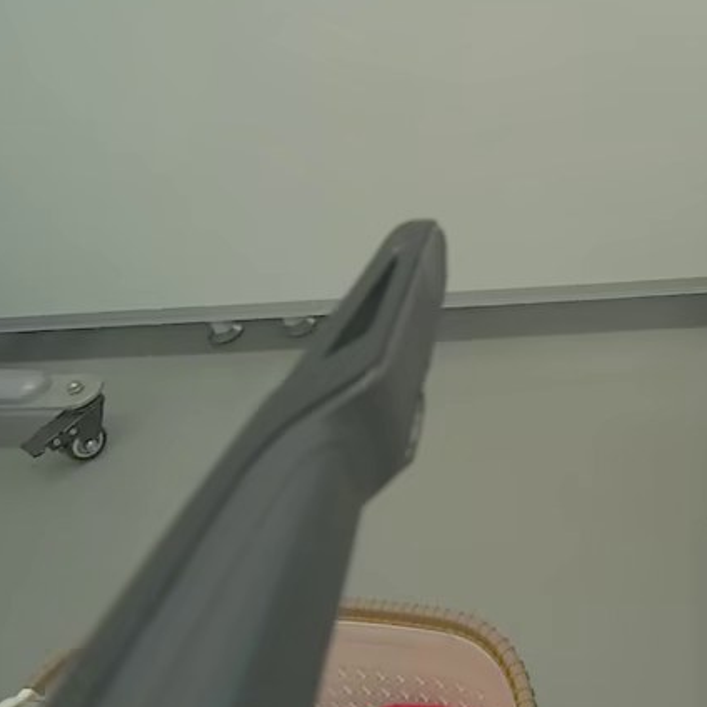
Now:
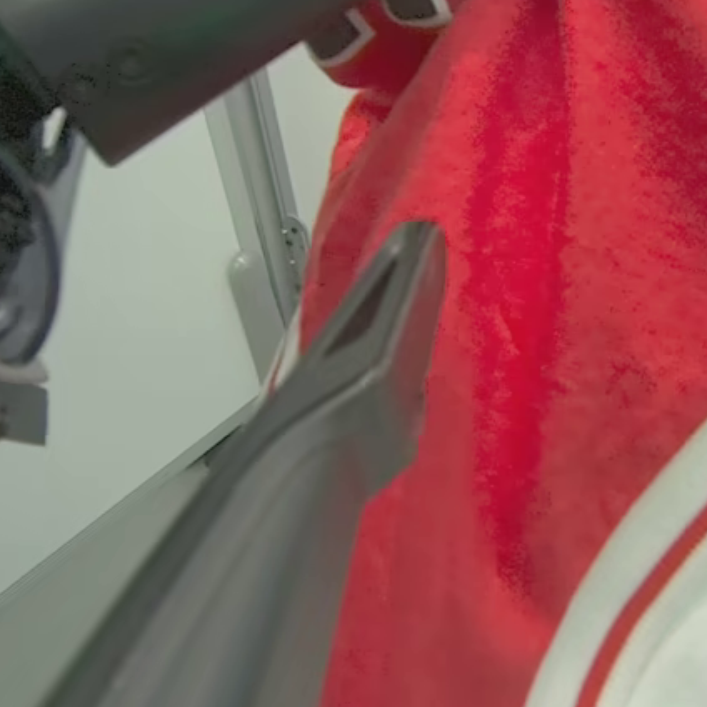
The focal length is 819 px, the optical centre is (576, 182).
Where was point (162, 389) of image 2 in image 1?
out of view
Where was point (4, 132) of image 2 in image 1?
out of view
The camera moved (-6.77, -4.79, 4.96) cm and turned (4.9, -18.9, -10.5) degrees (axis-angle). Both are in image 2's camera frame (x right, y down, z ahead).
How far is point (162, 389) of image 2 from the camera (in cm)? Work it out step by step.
Same point in image 1: out of view, so can't triangulate
Estimated depth ≈ 79.0 cm
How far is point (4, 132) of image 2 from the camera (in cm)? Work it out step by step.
Same point in image 1: out of view, so can't triangulate
Estimated depth ≈ 10.1 cm
